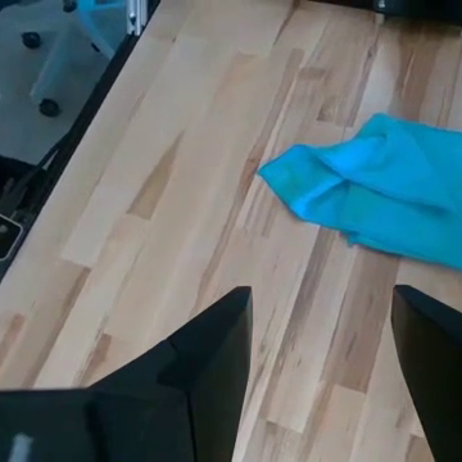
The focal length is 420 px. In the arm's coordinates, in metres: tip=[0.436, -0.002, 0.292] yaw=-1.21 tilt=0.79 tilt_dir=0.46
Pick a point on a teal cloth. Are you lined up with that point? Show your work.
Teal cloth: at (395, 186)
Going straight down, the gripper lands at: (331, 384)
Offset right in the image ≈ 0.071 m
Offset up in the image ≈ 0.186 m
Image right, in the arm's axes = (cos(yaw), sin(yaw)) = (cos(-1.21), sin(-1.21)) = (0.353, -0.936)
Image up, in the arm's axes = (-sin(yaw), cos(yaw)) = (0.936, 0.353)
Move = offset right · image right + offset up · image up = 0.071 · (0.353, -0.936) + 0.186 · (0.936, 0.353) = (0.199, -0.001) m
Target = tip + move = (0.436, -0.002) + (0.199, -0.001) = (0.635, -0.003) m
Distance to move = √(0.199² + (-0.001)²) = 0.199 m
Lined up (within 0.02 m)? 0.199 ≥ 0.02, so no
